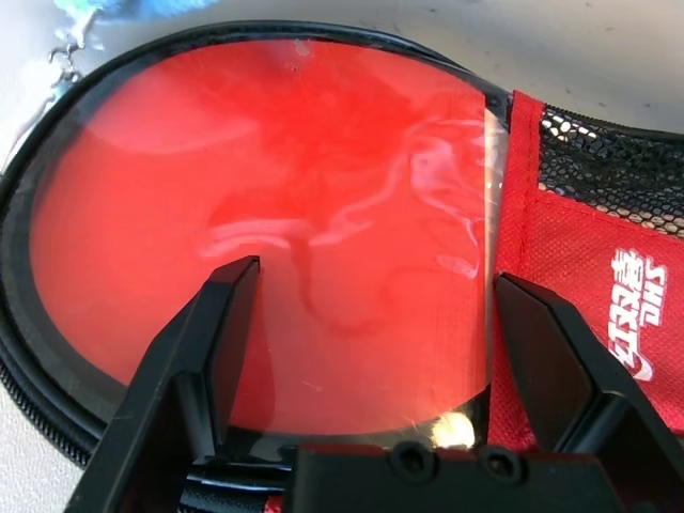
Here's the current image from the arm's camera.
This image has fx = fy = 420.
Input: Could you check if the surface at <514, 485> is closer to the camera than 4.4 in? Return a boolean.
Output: True
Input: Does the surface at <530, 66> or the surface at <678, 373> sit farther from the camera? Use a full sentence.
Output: As for the surface at <530, 66> and the surface at <678, 373>, the farther away is the surface at <530, 66>.
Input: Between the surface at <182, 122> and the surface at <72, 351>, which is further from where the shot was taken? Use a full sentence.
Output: Of the surface at <72, 351> and the surface at <182, 122>, the more remote from the camera is the surface at <182, 122>.
